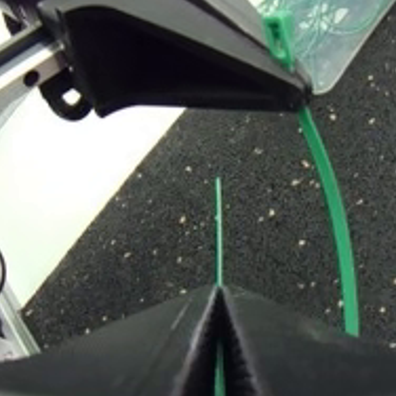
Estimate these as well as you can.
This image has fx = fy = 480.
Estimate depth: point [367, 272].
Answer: roughly 32.4 cm
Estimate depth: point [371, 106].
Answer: roughly 38.6 cm
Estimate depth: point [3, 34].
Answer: roughly 70.6 cm
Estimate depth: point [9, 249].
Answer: roughly 55.7 cm
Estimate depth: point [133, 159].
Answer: roughly 51.2 cm
